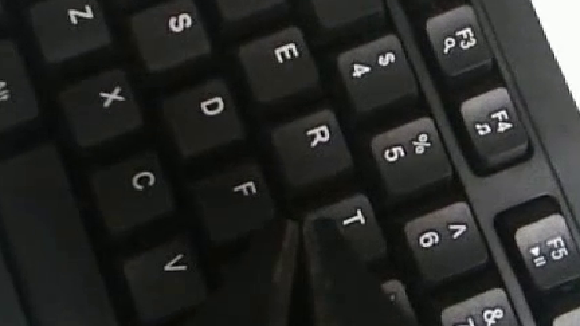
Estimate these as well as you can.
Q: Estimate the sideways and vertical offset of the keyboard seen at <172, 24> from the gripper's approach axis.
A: left by 2.6 centimeters, up by 4.3 centimeters
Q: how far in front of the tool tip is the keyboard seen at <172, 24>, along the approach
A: 3.8 centimeters
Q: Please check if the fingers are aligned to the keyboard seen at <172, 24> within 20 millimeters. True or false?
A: false
